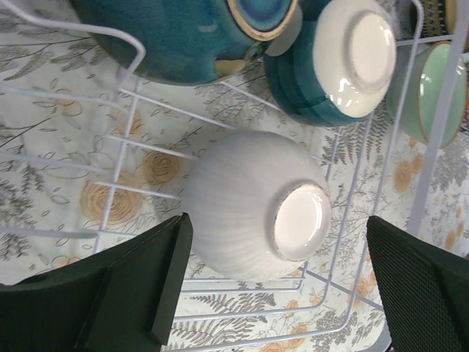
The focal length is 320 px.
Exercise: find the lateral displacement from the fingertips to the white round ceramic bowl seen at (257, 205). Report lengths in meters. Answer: 0.013 m to the left
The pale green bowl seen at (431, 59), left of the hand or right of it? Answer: right
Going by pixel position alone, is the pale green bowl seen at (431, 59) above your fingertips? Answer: yes
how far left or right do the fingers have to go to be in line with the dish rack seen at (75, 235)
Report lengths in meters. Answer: 0.136 m to the left
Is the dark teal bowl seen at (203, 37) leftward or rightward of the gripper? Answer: left
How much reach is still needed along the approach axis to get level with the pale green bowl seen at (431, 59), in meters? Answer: 0.242 m
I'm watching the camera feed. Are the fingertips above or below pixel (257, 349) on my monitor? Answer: above
